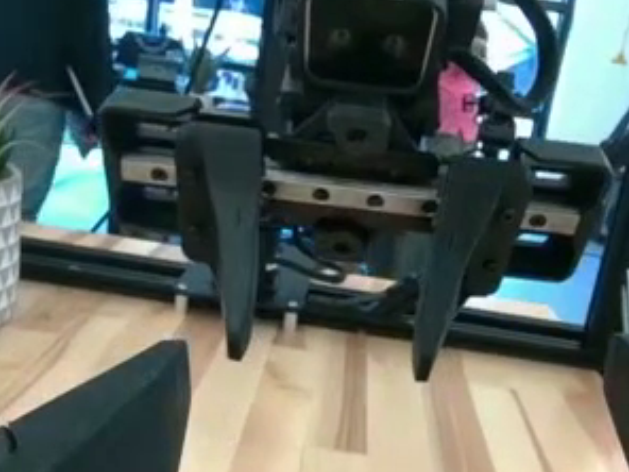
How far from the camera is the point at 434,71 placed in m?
0.25

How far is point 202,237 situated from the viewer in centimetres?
25.1

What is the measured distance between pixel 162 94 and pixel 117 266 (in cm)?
49.8

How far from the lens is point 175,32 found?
3818mm

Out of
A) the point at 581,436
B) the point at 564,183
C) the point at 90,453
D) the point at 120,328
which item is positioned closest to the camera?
the point at 90,453

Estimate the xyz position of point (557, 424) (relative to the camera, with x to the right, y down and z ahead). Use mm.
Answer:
(199, 154, 553)

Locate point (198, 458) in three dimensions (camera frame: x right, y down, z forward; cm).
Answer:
(-7.4, 14.2, 43.9)

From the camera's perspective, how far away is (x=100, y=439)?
2.99 inches

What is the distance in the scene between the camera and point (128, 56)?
148.37 inches

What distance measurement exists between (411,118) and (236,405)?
1.046ft

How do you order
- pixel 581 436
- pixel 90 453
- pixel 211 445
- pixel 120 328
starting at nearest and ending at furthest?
pixel 90 453
pixel 211 445
pixel 581 436
pixel 120 328

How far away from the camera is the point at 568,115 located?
4.05 m

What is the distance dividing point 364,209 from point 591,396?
456 mm

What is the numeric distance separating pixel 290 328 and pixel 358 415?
0.15m

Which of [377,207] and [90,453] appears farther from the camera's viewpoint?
[377,207]

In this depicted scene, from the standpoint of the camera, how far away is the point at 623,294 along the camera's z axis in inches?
25.32

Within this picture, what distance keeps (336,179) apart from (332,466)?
259mm

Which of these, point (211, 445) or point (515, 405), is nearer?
point (211, 445)

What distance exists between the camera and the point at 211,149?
234 millimetres

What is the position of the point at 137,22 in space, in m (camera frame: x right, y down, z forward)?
(-0.967, -1.168, 3.810)

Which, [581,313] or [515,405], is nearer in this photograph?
[515,405]

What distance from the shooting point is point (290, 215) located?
0.27 meters

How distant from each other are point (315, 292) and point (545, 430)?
0.877ft
